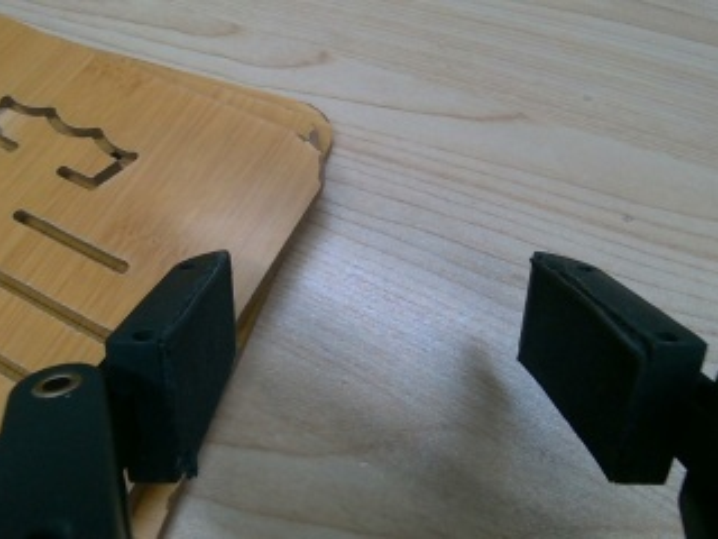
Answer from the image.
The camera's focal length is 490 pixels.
The board near (90, 192) lies at roughly 12.6 cm from the camera.
Measured in 3D, the distance from the spot at (680, 126) to the board near (90, 192) is 17.2 cm.
The camera's distance to the spot at (566, 337) comes out to 8.3 cm.
The spot at (597, 124) is at a depth of 15.0 cm.
The image puts the spot at (364, 436) at a depth of 10.9 cm.
